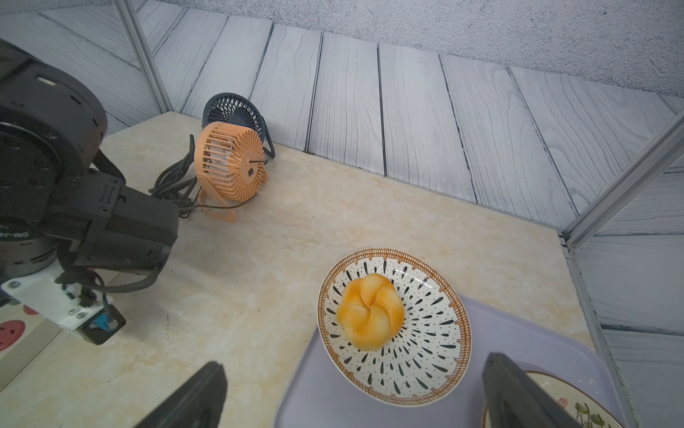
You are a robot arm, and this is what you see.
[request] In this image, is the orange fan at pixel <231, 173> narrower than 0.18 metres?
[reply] yes
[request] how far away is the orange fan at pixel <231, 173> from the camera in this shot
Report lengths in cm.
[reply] about 39.9 centimetres
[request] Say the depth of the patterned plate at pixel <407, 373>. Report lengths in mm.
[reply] about 286 millimetres
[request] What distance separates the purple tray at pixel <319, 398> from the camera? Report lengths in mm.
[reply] about 273 millimetres
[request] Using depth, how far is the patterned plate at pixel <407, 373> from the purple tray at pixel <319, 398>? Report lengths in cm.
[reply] about 10.7 centimetres
